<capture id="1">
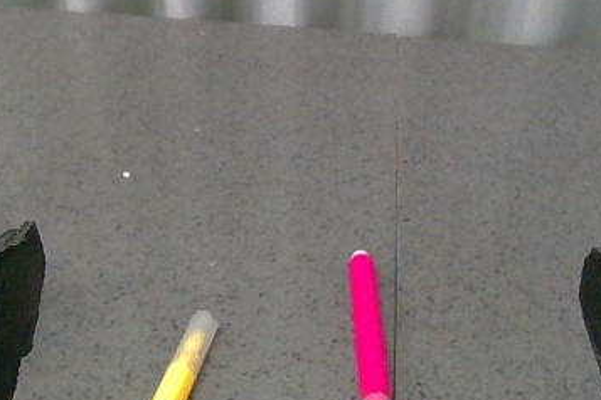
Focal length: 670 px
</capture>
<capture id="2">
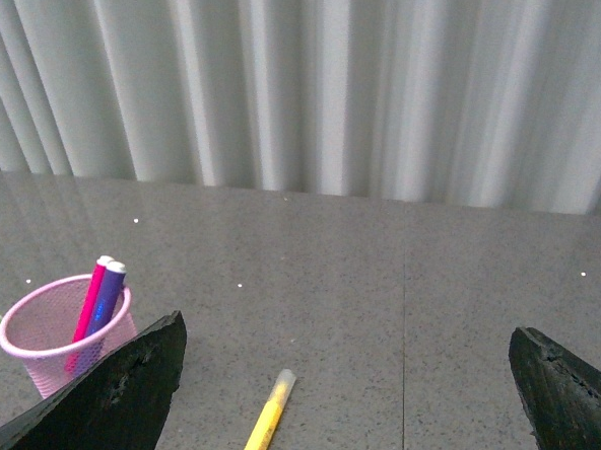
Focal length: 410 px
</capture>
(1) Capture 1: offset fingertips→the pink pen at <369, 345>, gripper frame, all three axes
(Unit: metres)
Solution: 0.048 m right, 0.209 m down and 0.163 m forward
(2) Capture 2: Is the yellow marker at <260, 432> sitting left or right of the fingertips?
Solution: left
